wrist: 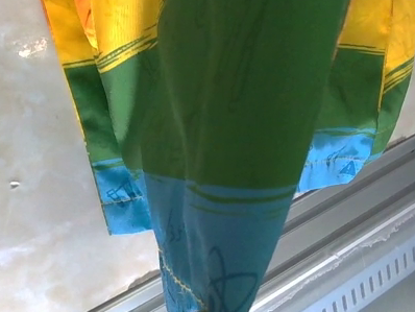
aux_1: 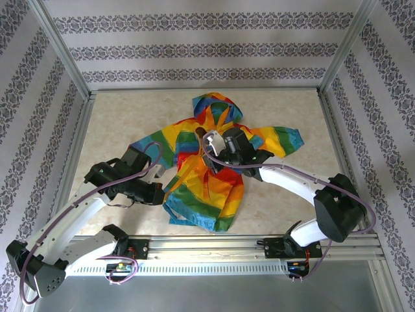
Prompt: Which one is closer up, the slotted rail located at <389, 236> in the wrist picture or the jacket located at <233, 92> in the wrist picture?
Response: jacket

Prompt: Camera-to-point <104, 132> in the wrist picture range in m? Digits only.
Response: 0.22

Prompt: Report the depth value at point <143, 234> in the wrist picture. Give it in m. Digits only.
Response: 0.25

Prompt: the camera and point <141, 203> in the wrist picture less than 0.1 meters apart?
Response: no

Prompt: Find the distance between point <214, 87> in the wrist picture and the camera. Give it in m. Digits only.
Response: 0.07

